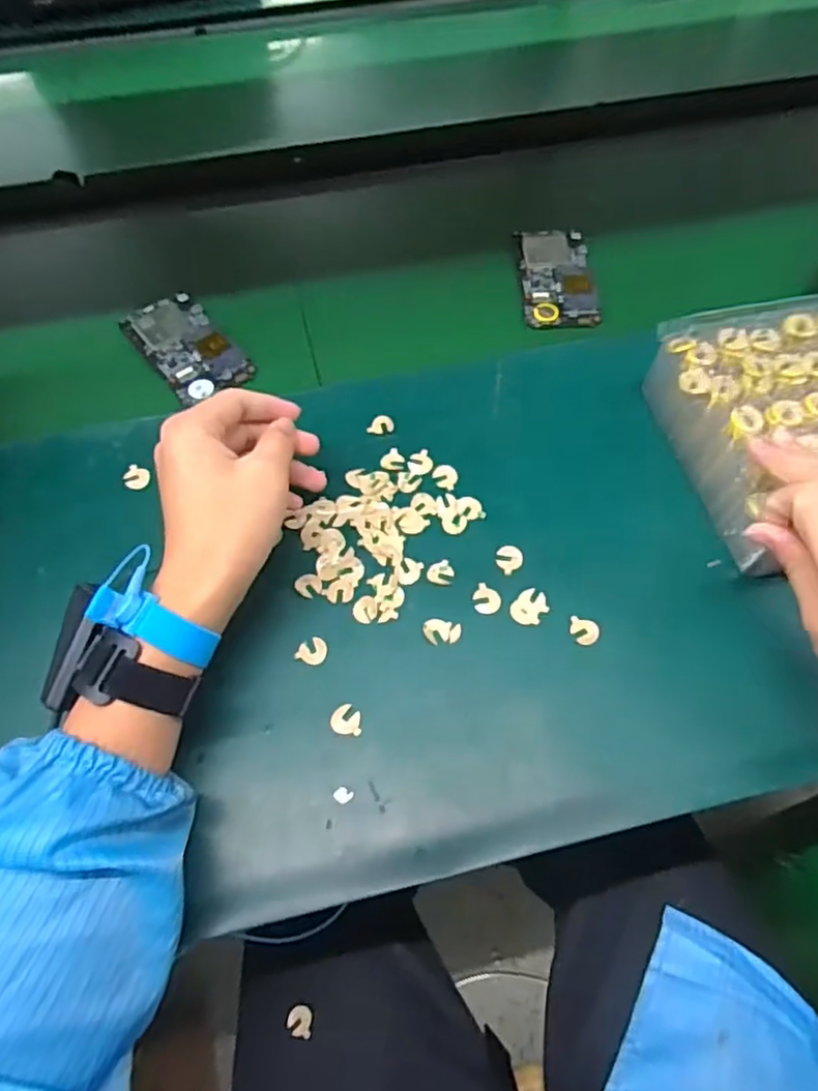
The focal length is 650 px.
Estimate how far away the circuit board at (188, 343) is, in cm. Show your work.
Edges: (151, 304), (222, 390)
Physical size ~ 9.5 cm
Apparent size = sqrt((222 - 151)**2 + (390 - 304)**2) = 112 px
Distance = focal length * physical size / apparent size = 650 * 9.5 / 112 = 55.1 cm
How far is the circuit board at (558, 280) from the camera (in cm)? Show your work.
Edges: (558, 230), (558, 328)
Physical size ~ 8.8 cm
Apparent size = 328 - 230 = 98 px
Distance = focal length * physical size / apparent size = 650 * 8.8 / 98 = 58.4 cm
